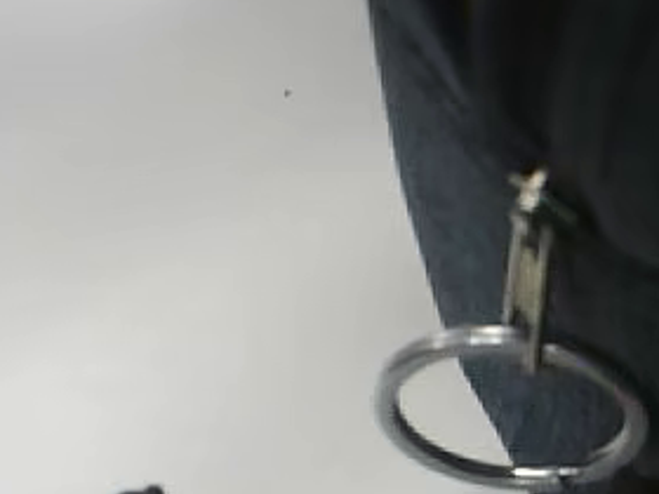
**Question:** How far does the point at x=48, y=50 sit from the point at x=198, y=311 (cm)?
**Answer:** The Euclidean distance from the point at x=198, y=311 to the point at x=48, y=50 measures 9.5 cm.

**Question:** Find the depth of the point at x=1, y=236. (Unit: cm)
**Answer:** The estimated depth of the point at x=1, y=236 from the camera is 24.7 cm.

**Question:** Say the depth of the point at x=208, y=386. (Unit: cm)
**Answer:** The point at x=208, y=386 is at a depth of 21.1 cm.

